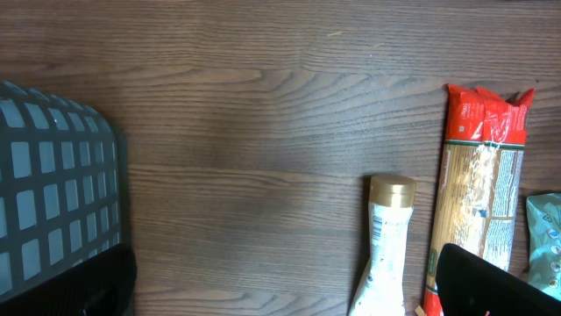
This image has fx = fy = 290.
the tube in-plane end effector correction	right by 4.4 in, down by 8.3 in
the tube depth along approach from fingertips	5.9 in
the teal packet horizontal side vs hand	right
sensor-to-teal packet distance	13.3 in
